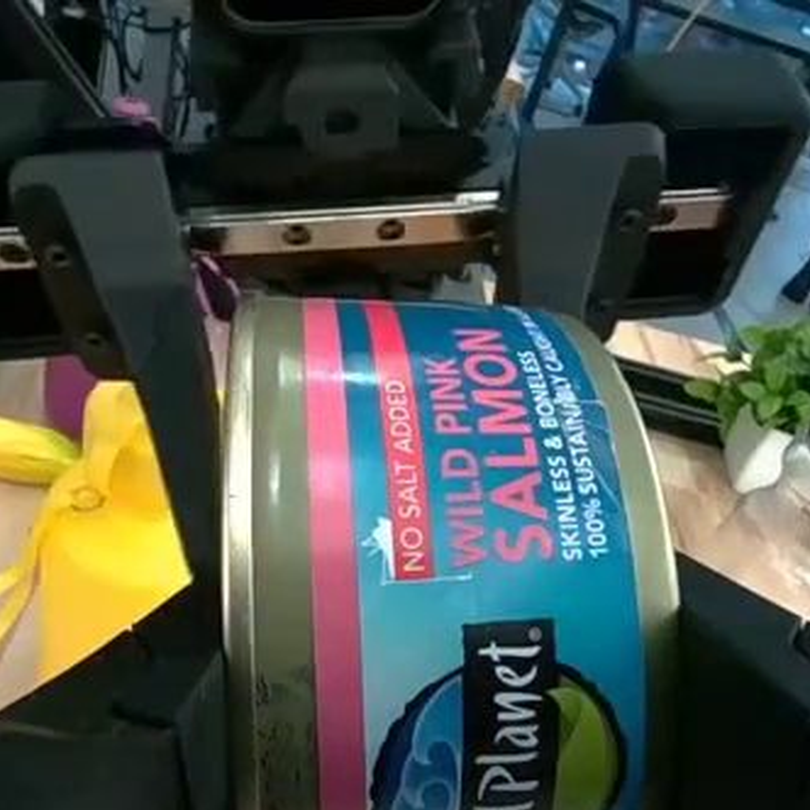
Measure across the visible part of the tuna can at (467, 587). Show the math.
Physical size ≈ 4.4 cm
Endpoints: (225, 587), (674, 587)
Size in pixels = 674 - 225 = 449 px
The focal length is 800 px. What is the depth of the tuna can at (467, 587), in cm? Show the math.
Distance from the camera = focal length × physical size / size in pixels = 800 × 4.4 / 449 = 7.8 cm
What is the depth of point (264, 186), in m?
0.165
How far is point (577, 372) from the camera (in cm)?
8.8
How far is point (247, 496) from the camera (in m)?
0.077
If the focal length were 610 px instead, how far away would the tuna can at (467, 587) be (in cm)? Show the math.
Distance from the camera = focal length × physical size / size in pixels = 610 × 4.4 / 449 = 6.0 cm
